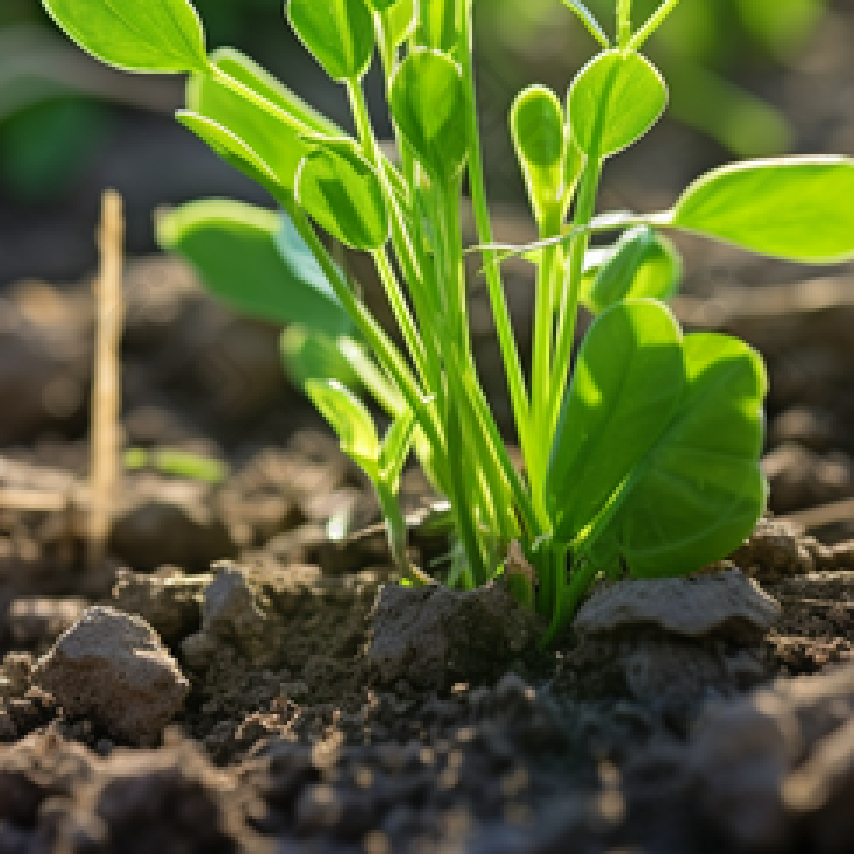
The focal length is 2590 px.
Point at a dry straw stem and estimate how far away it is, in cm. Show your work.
Location: (106, 379)
Opposite edges: (99, 561), (113, 190)
Size in pixels = √((113 - 99)² + (561 - 190)²) = 371 px
Actual size ≈ 5.7 cm
Distance from the camera = focal length · actual size / size in pixels = 2590 · 5.7 / 371 = 39.8 cm
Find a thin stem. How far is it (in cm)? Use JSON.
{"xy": [477, 166], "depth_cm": 33.2}
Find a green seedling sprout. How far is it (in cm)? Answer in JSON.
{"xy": [397, 197], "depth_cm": 33.8}
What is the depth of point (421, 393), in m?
0.350
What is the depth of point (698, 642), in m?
0.328
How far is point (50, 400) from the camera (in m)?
0.479
